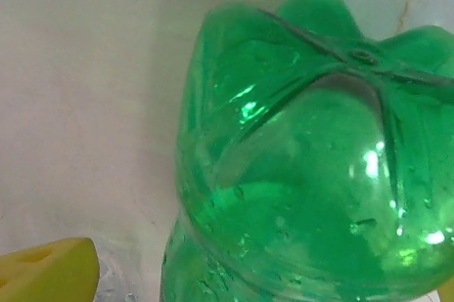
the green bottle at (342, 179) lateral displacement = 1.2 cm right
